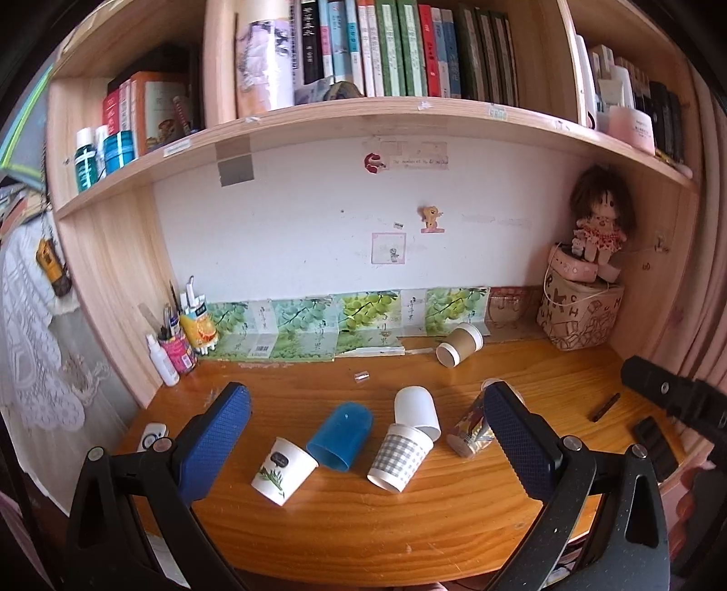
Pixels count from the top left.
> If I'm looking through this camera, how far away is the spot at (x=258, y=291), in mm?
627 mm
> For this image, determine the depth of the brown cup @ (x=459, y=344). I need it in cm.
51.7 cm
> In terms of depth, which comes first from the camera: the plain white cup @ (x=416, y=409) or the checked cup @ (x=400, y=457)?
The checked cup
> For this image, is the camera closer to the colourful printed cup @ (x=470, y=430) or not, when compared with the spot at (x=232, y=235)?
Yes
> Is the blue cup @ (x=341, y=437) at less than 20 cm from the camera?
No
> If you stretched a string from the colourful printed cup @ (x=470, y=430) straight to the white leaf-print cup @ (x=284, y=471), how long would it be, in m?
0.259 m
